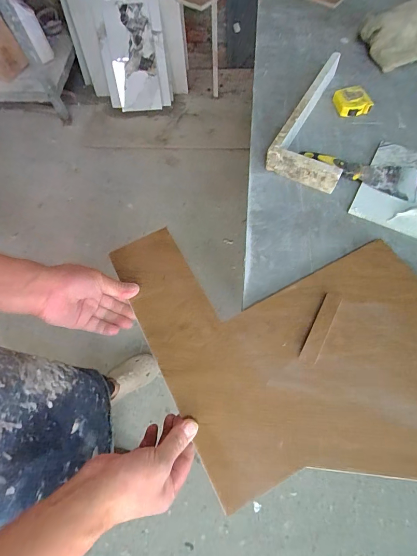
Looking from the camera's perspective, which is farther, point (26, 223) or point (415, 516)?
point (26, 223)

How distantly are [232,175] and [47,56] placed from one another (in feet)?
3.827

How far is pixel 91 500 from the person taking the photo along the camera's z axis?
0.288m

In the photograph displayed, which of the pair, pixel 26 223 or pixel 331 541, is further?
pixel 26 223

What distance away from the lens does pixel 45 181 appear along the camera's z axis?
1.695m

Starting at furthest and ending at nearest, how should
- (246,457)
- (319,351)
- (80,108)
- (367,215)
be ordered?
(80,108) > (367,215) > (319,351) > (246,457)

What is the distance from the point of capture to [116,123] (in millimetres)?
1784

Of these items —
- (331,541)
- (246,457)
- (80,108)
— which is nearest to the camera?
(246,457)

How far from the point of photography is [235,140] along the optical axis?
1595 millimetres

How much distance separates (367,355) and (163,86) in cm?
173.8

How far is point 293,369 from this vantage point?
394mm

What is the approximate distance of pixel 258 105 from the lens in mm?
642

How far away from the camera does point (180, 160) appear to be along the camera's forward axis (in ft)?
5.377

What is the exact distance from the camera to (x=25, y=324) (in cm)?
122.0

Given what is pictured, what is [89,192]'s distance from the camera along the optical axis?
1.631 metres

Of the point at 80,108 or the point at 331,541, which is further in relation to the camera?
the point at 80,108

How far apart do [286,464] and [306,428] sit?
0.147 feet

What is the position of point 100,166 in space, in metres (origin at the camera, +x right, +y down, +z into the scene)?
(-0.558, -0.579, 1.640)

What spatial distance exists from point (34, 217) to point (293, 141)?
1.559m

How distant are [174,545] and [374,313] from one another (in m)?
0.977

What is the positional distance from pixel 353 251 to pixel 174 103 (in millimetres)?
1640

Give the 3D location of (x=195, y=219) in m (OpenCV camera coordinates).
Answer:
(-0.063, -0.282, 1.513)

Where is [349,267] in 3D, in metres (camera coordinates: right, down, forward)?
(0.201, -0.015, 0.450)
